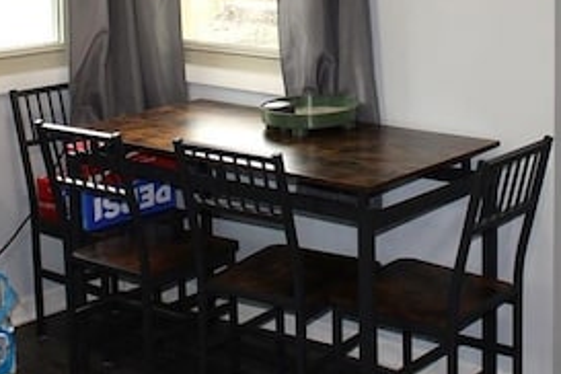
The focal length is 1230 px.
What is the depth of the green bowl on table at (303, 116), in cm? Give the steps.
Endpoints: (262, 119), (359, 105)
Real size ≈ 30.6 cm
Apparent size = sqrt((359 - 262)^2 + (119 - 105)^2) = 98 px
Distance = focal length * real size / apparent size = 1230 * 30.6 / 98 = 384.1 cm
